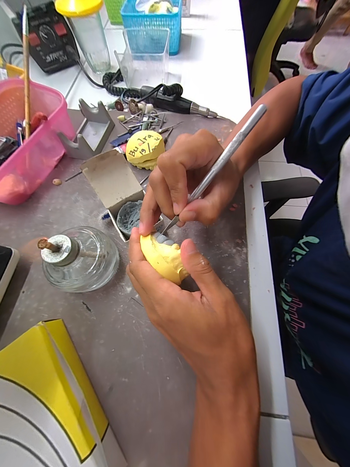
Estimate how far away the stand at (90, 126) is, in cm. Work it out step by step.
Edge pixels: (103, 104), (69, 156)
Physical size across the view: about 10.9 cm
Apparent size = sqrt((103 - 69)^2 + (156 - 104)^2) = 62 px
Focal length: about 160 px
Distance = focal length * physical size / apparent size = 160 * 10.9 / 62 = 28.1 cm
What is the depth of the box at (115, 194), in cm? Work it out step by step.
Edge pixels: (83, 162), (128, 239)
Physical size across the view: about 11.5 cm
Apparent size = sqrt((128 - 83)^2 + (239 - 162)^2) = 89 px
Distance = focal length * physical size / apparent size = 160 * 11.5 / 89 = 20.7 cm
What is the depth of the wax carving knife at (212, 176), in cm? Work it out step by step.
Edge pixels: (264, 106), (164, 234)
Physical size across the view: about 14.6 cm
Apparent size = sqrt((264 - 164)^2 + (234 - 106)^2) = 162 px
Distance = focal length * physical size / apparent size = 160 * 14.6 / 162 = 14.4 cm
